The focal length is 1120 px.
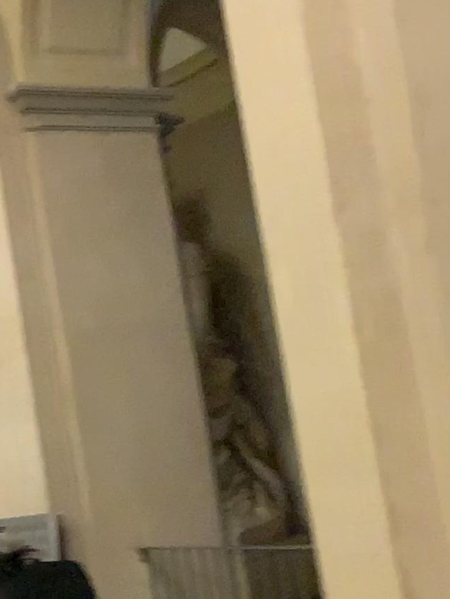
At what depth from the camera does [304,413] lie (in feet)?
11.3

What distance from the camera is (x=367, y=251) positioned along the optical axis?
312 cm

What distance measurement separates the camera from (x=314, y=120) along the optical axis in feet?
10.4

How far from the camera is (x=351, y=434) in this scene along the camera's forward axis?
10.4 ft

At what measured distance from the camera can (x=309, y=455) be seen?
343 cm

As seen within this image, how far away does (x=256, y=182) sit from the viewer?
3.55 meters

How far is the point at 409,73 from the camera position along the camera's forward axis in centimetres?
305

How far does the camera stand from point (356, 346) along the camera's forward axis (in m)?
3.11
